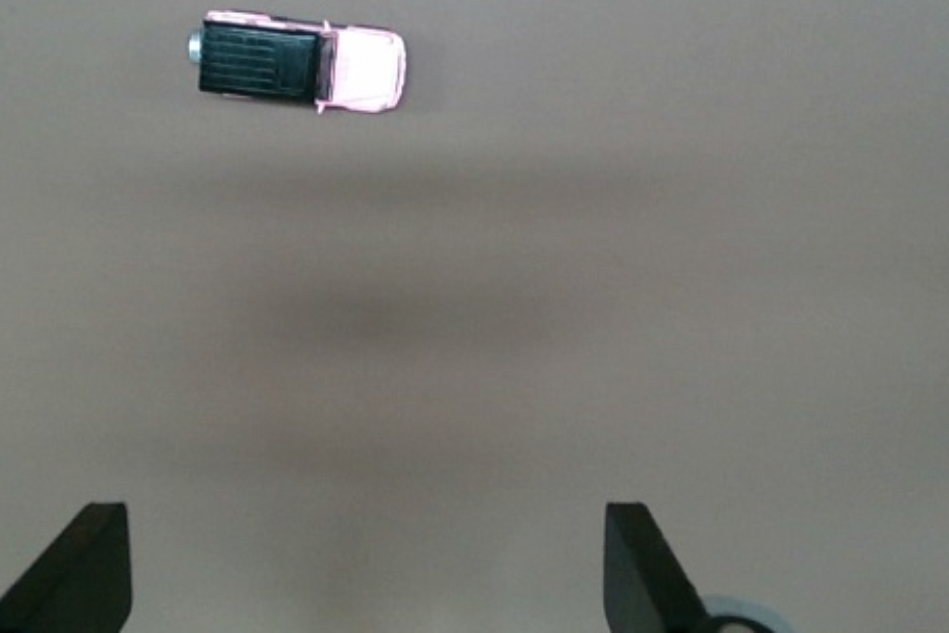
Question: How much lateral travel brings the tool tip in line with the toy at (298,65), in centimeters? Roughly is fine. Say it as you would aloud.
Answer: Left six centimetres

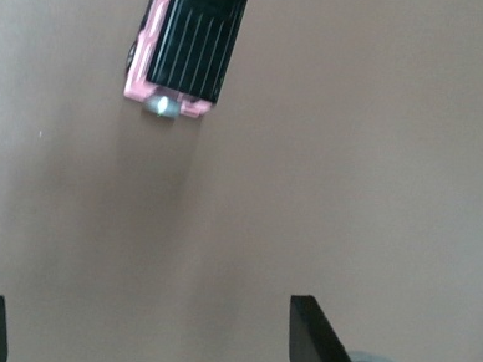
Question: How much lateral travel brings the tool tip in line with the pink jeep toy at (194,9), in centimeters? Roughly is fine. Say it as you would aloud.
Answer: Right two centimetres

